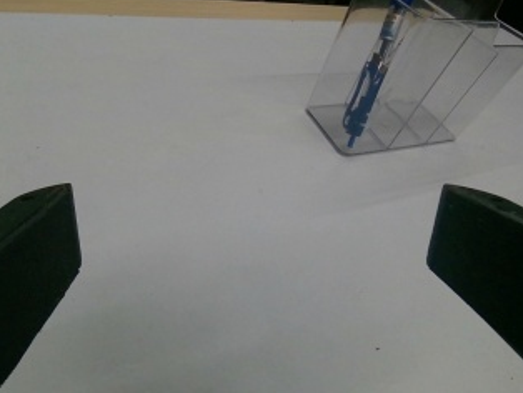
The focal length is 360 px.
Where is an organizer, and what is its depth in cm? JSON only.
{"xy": [453, 55], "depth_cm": 21.6}
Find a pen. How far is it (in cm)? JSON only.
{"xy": [363, 97], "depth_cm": 23.4}
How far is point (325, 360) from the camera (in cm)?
16.3
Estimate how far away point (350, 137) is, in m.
0.25
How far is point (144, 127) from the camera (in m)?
0.24
